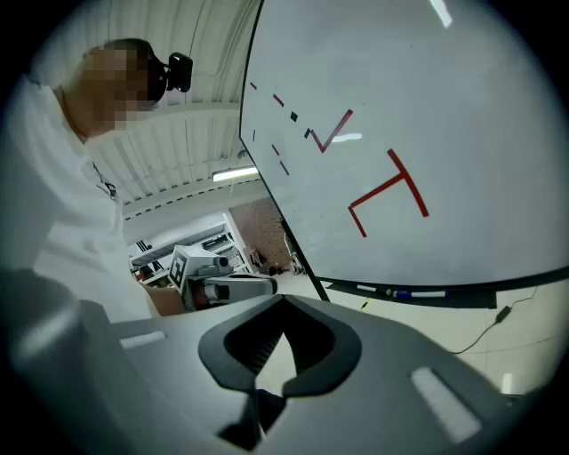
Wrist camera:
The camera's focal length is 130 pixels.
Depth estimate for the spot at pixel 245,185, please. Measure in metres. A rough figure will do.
Looks like 3.6 m.
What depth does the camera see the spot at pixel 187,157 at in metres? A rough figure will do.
1.9 m, roughly.
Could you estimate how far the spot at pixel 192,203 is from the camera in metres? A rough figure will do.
I'd say 3.0 m.
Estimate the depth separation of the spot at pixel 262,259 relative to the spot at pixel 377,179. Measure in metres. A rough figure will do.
Roughly 6.2 m farther from the camera.
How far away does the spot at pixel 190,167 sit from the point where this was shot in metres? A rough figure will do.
Close to 2.2 m.
